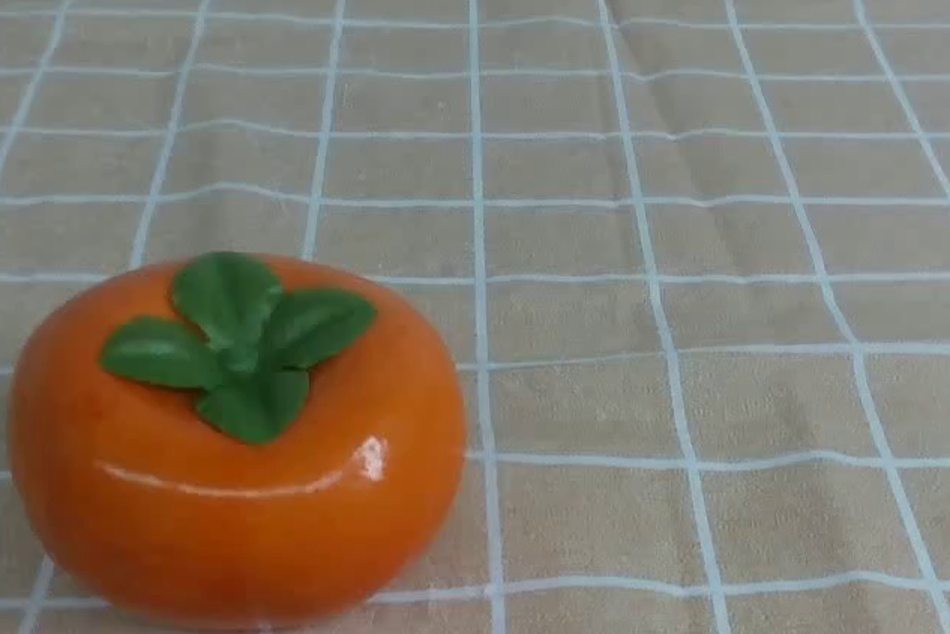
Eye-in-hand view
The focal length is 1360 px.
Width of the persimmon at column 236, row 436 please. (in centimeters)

The true width of the persimmon at column 236, row 436 is 8.6 centimeters.

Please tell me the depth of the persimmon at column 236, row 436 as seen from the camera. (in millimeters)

The depth of the persimmon at column 236, row 436 is 249 millimeters.

